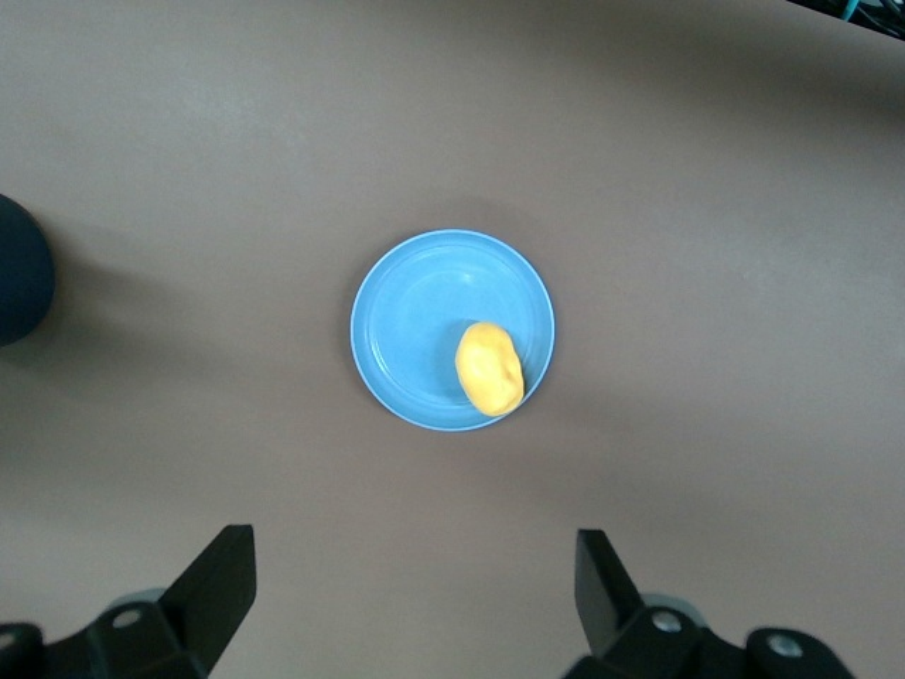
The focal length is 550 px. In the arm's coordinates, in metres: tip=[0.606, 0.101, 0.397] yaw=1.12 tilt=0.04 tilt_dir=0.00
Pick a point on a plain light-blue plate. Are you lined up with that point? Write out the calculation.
Plain light-blue plate: pixel (450, 279)
Going straight down, the gripper lands at: (435, 342)
Gap right in the image ≈ 0.016 m
Gap up in the image ≈ 0.063 m
Image right, in the arm's axes = (cos(yaw), sin(yaw)) = (cos(1.12), sin(1.12)) = (0.436, 0.900)
Image up, in the arm's axes = (-sin(yaw), cos(yaw)) = (-0.900, 0.436)
Move = gap right × image right + gap up × image up = 0.016 × (0.436, 0.900) + 0.063 × (-0.900, 0.436) = (-0.050, 0.042) m
New position = tip + move = (0.606, 0.101) + (-0.050, 0.042) = (0.556, 0.143) m
Distance to move = √((-0.050)² + 0.042²) = 0.065 m
Lined up (within 0.02 m)? 0.065 ≥ 0.02, so no
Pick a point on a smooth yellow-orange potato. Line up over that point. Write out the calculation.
Smooth yellow-orange potato: pixel (488, 367)
Going straight down, the gripper lands at: (435, 342)
Gap right in the image ≈ 0.050 m
Gap up in the image ≈ -0.016 m
Image right, in the arm's axes = (cos(yaw), sin(yaw)) = (cos(1.12), sin(1.12)) = (0.436, 0.900)
Image up, in the arm's axes = (-sin(yaw), cos(yaw)) = (-0.900, 0.436)
Move = gap right × image right + gap up × image up = 0.050 × (0.436, 0.900) + (-0.016) × (-0.900, 0.436) = (0.036, 0.038) m
New position = tip + move = (0.606, 0.101) + (0.036, 0.038) = (0.642, 0.139) m
Distance to move = √(0.036² + 0.038²) = 0.052 m
Lined up before moving (within 0.02 m)? 0.052 ≥ 0.02, so no
